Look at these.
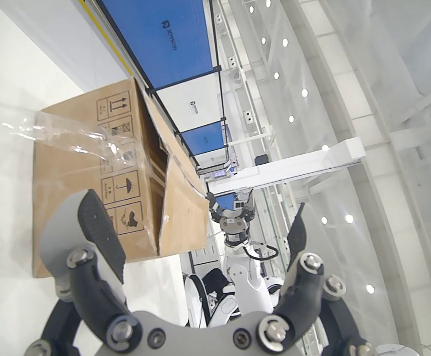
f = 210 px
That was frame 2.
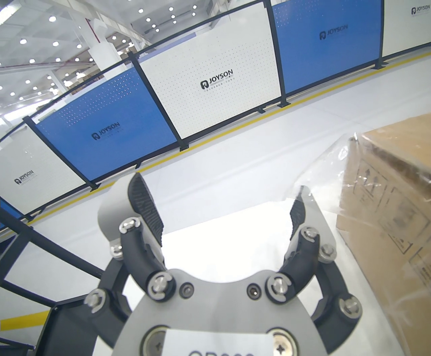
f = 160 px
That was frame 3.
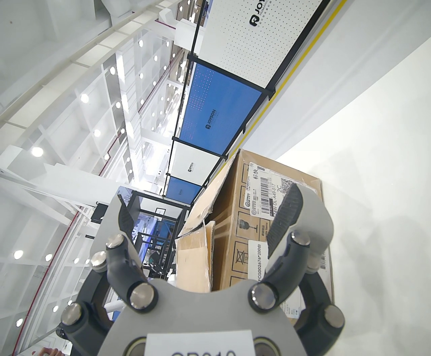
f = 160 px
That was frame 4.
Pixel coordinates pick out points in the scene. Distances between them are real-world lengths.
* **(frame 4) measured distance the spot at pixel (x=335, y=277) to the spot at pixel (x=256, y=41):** 2.24 m
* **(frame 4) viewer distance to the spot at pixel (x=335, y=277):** 0.21 m
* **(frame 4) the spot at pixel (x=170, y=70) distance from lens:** 6.83 m
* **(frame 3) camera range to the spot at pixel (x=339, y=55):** 1.84 m
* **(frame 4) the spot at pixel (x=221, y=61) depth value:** 1.87 m
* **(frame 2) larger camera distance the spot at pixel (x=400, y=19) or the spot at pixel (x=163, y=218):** the spot at pixel (x=400, y=19)
